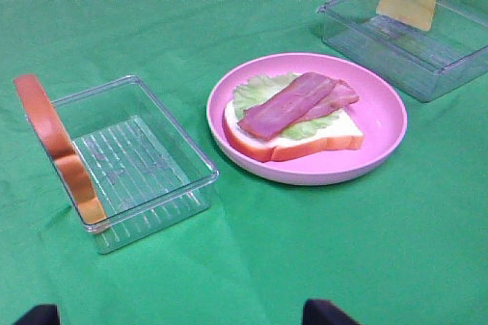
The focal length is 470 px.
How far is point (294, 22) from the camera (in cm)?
70.2
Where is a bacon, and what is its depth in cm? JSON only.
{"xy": [264, 120], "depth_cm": 50.2}
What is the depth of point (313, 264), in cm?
42.3
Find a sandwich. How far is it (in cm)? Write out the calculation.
Pixel: (288, 116)
Edge pixels: (222, 122), (345, 111)
Span in the image = sqrt((345 - 222)**2 + (122 - 111)**2) = 123 px
Actual span ~ 13.3 cm
Distance = focal length * actual span / span in the image = 470 * 13.3 / 123 = 50.8 cm
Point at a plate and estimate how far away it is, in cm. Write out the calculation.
Pixel: (378, 113)
Edge pixels: (207, 119), (406, 119)
Span in the image = 406 - 207 = 199 px
Actual span ~ 20.7 cm
Distance = focal length * actual span / span in the image = 470 * 20.7 / 199 = 48.9 cm
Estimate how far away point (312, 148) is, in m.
0.50
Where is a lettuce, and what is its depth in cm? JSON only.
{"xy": [260, 89], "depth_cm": 55.3}
